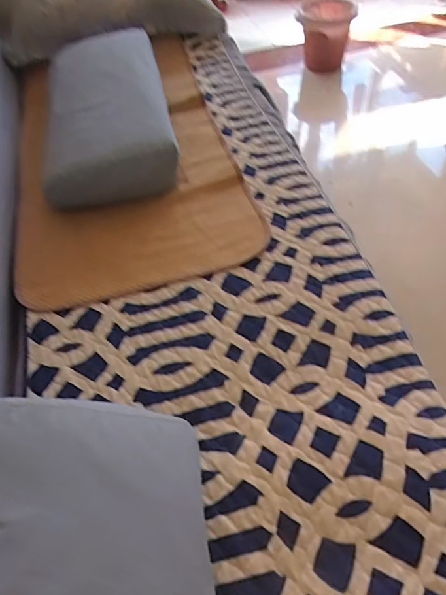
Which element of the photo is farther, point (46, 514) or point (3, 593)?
point (46, 514)

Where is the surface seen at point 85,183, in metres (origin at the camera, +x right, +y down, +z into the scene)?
(-0.323, -0.269, 1.046)

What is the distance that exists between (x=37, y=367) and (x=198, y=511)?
421 millimetres

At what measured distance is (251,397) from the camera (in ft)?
2.493

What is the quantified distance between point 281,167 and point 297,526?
0.831 metres

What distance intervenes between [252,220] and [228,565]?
0.690 metres

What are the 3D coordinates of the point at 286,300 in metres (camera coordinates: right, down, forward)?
(0.126, 0.006, 0.878)

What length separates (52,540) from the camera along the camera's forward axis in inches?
18.28

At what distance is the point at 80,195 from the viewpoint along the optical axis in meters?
1.064

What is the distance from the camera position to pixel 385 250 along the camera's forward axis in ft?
6.472

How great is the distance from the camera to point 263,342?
2.688 ft

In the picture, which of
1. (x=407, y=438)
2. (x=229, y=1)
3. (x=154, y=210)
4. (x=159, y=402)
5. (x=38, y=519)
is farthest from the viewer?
(x=229, y=1)

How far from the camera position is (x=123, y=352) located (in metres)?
0.828

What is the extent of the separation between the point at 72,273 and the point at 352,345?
0.587 m

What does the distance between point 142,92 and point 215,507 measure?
957 mm

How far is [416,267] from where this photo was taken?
2.008m

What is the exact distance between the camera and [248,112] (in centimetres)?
127.8

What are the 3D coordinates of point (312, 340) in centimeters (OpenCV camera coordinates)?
(16.5, 8.0, 82.1)

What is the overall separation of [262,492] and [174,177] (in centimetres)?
72.7

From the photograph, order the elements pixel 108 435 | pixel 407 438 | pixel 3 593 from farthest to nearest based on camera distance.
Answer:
pixel 407 438, pixel 108 435, pixel 3 593

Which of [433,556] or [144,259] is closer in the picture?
[433,556]

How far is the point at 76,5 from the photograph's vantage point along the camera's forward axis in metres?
1.299

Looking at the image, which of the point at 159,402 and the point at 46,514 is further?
the point at 159,402
